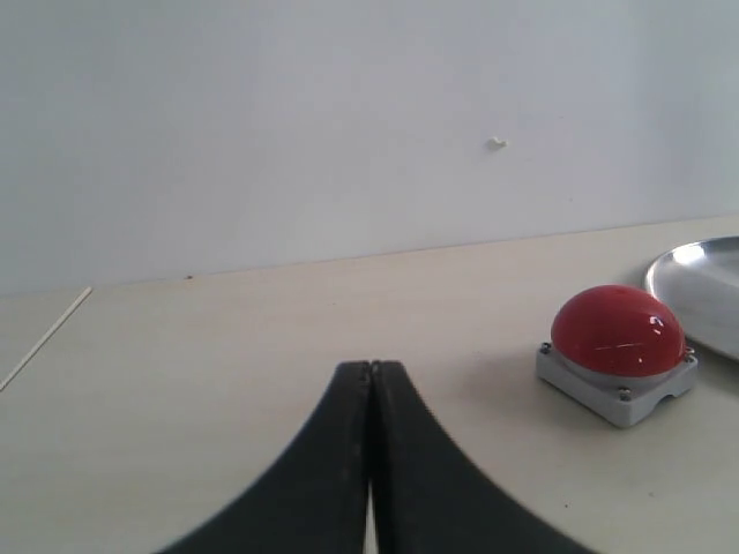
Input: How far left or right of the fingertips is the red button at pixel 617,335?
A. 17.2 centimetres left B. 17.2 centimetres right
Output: B
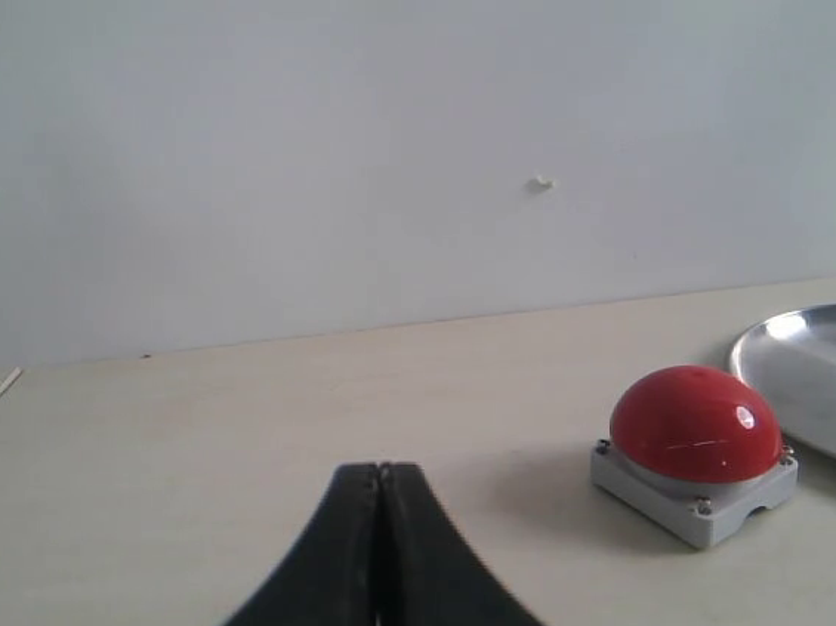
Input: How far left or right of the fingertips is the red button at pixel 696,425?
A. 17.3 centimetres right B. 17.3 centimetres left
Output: A
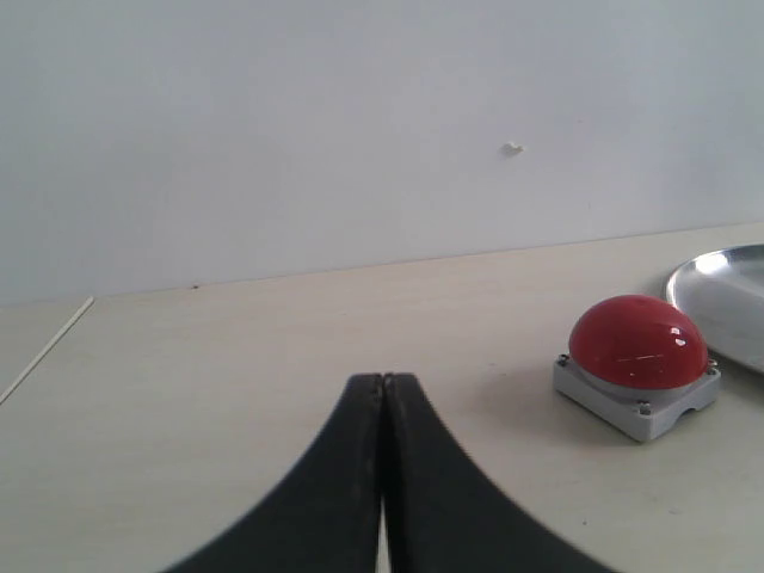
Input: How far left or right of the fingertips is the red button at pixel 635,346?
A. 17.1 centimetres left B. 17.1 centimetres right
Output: B
